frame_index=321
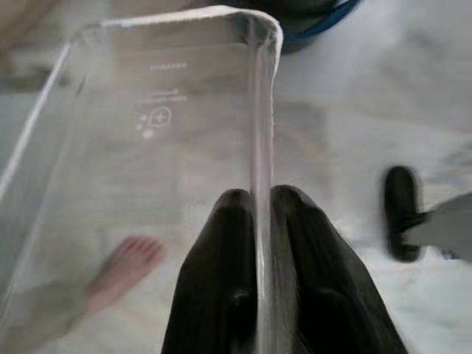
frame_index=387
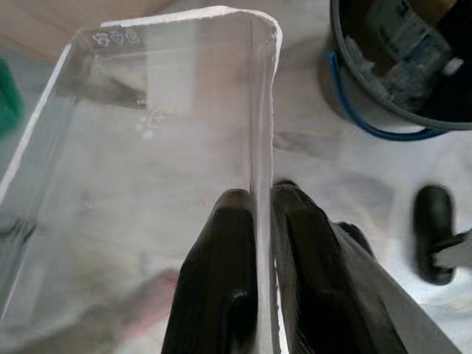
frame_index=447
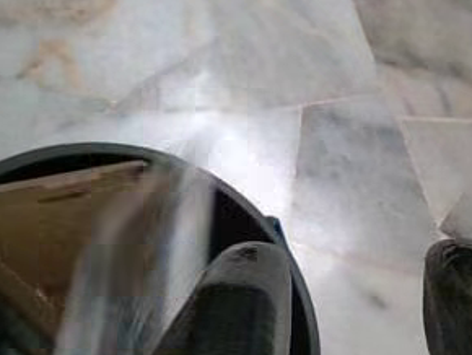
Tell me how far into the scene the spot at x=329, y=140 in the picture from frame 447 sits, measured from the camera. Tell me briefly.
Roughly 906 mm from the viewpoint.

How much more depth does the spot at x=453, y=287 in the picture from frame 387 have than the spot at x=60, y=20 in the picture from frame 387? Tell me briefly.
About 136 mm.

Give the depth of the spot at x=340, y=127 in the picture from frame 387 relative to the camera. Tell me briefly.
Maybe 657 mm.

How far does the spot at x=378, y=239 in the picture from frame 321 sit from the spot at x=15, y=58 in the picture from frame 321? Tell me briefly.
About 1056 mm.

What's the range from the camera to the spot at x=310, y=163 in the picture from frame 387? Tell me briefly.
Approximately 668 mm.

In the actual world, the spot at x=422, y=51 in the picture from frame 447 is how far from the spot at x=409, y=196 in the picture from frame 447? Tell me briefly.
Just about 250 mm.

